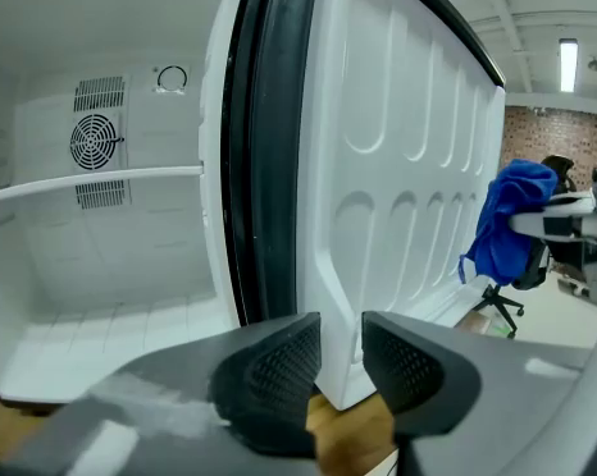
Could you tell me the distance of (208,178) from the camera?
0.137 m

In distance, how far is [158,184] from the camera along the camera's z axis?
284 millimetres

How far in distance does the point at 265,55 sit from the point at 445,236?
0.934ft

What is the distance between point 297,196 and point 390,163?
86 millimetres

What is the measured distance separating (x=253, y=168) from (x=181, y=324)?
27.5cm

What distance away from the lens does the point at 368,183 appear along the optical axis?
0.450 ft

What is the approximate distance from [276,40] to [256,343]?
140 millimetres

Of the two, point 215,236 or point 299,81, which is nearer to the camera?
point 299,81

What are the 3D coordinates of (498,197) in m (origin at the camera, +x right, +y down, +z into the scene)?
(0.214, -0.039, 0.137)

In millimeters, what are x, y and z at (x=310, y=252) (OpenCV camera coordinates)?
(7, 9, 121)

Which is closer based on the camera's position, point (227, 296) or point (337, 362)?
point (337, 362)

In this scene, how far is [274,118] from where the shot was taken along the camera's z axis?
0.087m

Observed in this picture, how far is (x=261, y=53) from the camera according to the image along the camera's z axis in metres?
0.071

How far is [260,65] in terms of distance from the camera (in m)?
0.074

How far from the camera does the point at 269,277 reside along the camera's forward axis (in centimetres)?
12.6

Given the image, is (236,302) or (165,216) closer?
(236,302)

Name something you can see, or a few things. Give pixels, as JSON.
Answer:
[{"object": "round fan grille", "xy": [94, 140]}]

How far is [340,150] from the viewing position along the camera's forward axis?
118 mm
